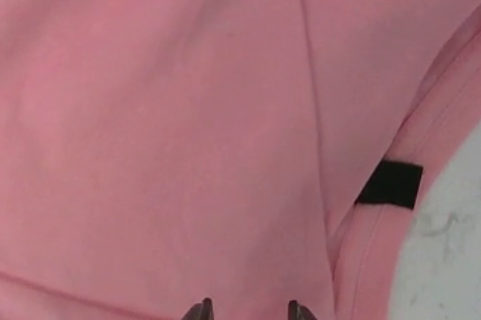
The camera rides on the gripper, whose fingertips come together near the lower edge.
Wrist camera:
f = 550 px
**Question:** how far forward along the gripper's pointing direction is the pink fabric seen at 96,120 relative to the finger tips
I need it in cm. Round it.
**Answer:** Close to 6 centimeters.

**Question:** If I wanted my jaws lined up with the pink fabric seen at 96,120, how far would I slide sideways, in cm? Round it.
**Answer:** Just about 5 centimeters left.

